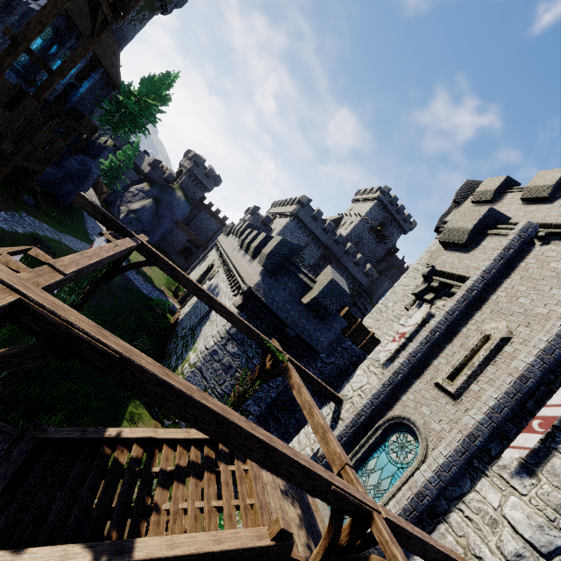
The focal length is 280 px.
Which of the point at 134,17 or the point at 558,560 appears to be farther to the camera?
the point at 134,17

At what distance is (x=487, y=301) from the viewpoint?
9.62 meters

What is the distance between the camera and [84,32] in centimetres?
2247

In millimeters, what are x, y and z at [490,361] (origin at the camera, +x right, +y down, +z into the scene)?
(6204, 2396, 8289)

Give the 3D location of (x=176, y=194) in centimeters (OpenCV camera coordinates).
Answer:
(-1869, -1553, 5047)

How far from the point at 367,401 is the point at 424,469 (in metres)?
2.73

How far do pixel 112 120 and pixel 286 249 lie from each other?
29.4m

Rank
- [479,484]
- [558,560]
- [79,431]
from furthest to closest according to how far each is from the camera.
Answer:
[79,431], [479,484], [558,560]

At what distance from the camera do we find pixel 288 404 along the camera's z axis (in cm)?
1545

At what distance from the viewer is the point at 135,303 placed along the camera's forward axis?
24.2m

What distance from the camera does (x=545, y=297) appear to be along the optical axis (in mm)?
8367

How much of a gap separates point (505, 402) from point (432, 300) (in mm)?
4943

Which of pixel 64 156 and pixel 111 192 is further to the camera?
pixel 111 192

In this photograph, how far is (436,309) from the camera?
11.0m

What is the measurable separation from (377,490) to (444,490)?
7.06ft

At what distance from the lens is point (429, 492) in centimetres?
695

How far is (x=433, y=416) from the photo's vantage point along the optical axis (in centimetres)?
844

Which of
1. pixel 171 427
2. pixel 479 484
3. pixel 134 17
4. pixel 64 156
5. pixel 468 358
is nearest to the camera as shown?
pixel 479 484

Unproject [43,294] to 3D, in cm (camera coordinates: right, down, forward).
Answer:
(-246, 15, 291)

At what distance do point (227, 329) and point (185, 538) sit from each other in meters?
9.89

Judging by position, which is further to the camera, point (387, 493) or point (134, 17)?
point (134, 17)

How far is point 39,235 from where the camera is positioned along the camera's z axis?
56.9ft

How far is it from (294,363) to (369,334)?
7290mm
